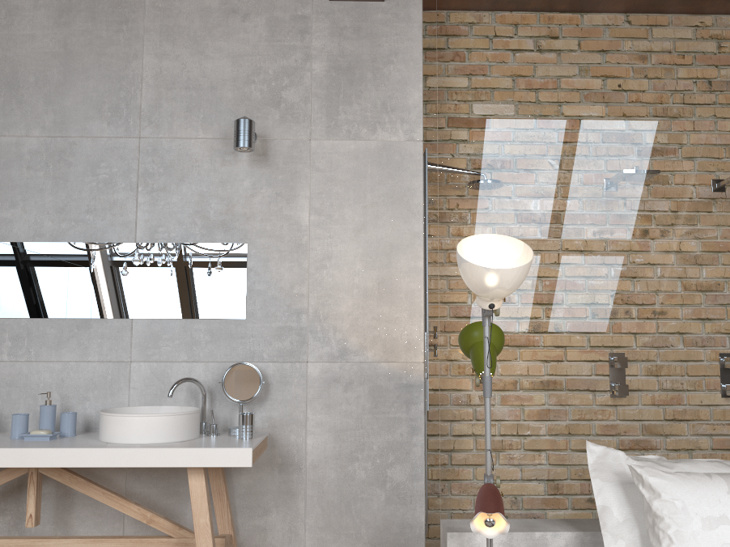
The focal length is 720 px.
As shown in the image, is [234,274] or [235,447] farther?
[234,274]

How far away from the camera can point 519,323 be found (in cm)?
296

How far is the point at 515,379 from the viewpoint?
2932mm

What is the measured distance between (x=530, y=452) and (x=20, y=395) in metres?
2.43

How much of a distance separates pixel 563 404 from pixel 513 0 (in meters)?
1.74

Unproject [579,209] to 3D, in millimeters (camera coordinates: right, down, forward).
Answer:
(902, -271, 3008)

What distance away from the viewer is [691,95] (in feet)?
10.1

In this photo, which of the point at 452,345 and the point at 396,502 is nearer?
the point at 452,345

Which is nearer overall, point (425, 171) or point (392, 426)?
point (392, 426)

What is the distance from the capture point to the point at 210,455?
9.67 ft

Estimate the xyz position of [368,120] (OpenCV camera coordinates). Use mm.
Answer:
(19, -785, 3685)

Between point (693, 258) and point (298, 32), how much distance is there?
2220 millimetres

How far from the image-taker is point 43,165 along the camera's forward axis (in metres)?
3.64

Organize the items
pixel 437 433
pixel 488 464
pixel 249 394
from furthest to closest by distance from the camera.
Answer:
pixel 437 433 > pixel 249 394 > pixel 488 464

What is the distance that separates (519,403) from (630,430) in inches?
18.3

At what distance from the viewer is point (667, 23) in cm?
310

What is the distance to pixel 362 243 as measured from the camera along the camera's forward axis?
3.62m

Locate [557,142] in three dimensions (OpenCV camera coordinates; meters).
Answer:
(0.82, -0.56, 3.04)

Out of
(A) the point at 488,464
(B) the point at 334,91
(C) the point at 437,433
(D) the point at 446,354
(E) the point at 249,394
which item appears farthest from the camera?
(C) the point at 437,433

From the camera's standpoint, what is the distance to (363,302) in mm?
3589

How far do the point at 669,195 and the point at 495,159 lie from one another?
0.75m

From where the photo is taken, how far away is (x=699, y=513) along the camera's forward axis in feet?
7.62

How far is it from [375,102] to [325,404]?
1553 millimetres
